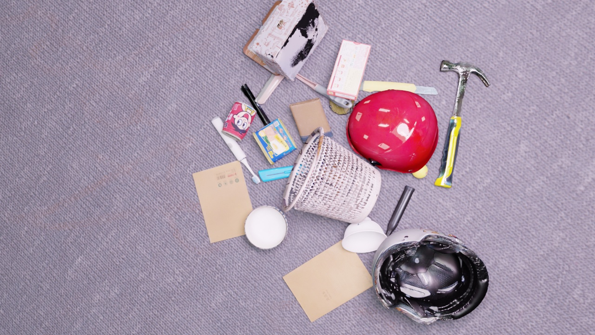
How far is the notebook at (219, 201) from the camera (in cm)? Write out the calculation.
Edge pixels: (216, 166), (235, 237)
True size parallel to the image plane ≈ 20.8 cm
Size in pixels = √((235 - 216)² + (237 - 166)²) = 73 px
Focal length ≈ 430 px
Distance = focal length · true size / size in pixels = 430 · 20.8 / 73 = 122.5 cm
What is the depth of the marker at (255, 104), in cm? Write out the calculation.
Edge pixels: (242, 85), (267, 124)
True size parallel to the image plane ≈ 12.9 cm
Size in pixels = √((267 - 242)² + (124 - 85)²) = 46 px
Distance = focal length · true size / size in pixels = 430 · 12.9 / 46 = 120.6 cm
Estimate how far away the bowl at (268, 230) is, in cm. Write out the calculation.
Edge pixels: (265, 205), (265, 249)
True size parallel to the image plane ≈ 12.0 cm
Size in pixels = 249 - 205 = 44 px
Distance = focal length · true size / size in pixels = 430 · 12.0 / 44 = 117.3 cm
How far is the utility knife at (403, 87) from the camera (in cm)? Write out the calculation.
Edge pixels: (360, 86), (436, 89)
True size parallel to the image plane ≈ 20.0 cm
Size in pixels = √((436 - 360)² + (89 - 86)²) = 76 px
Distance = focal length · true size / size in pixels = 430 · 20.0 / 76 = 113.2 cm
